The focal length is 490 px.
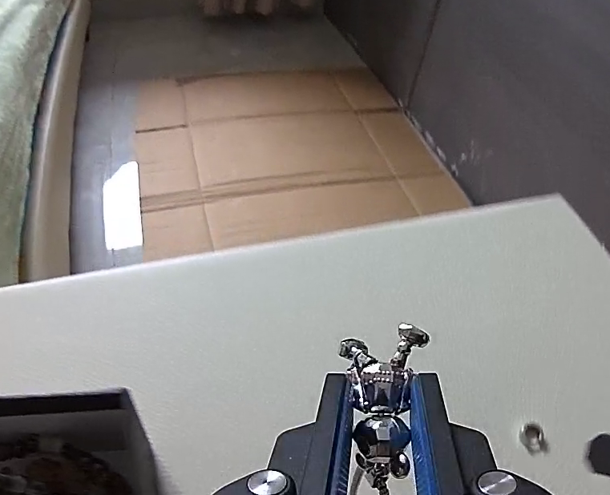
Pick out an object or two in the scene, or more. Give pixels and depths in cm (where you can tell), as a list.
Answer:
- table (230, 337): 25.2 cm
- pendant (384, 425): 11.3 cm
- small silver ring (532, 435)
- black box (22, 405): 15.9 cm

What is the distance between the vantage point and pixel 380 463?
11.3 cm

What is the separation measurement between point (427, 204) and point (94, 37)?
1.18 metres

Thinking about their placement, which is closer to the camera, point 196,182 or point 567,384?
point 567,384

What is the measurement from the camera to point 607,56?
2.040 feet

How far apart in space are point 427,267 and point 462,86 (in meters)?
0.83

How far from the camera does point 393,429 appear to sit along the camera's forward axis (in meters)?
0.11

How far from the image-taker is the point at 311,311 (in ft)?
0.88

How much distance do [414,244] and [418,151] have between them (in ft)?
2.88

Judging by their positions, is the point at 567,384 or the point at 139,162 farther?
the point at 139,162

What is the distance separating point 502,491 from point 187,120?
1.16 metres

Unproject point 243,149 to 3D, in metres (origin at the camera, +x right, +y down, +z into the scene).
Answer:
(-0.140, -0.216, 1.077)

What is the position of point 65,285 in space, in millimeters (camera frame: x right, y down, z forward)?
(-139, 21, 260)

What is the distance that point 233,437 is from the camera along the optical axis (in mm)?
217

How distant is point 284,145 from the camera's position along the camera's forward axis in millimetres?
1099

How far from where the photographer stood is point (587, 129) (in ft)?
2.28

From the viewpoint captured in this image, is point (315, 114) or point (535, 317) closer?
point (535, 317)

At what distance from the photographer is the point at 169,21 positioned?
1.49 metres
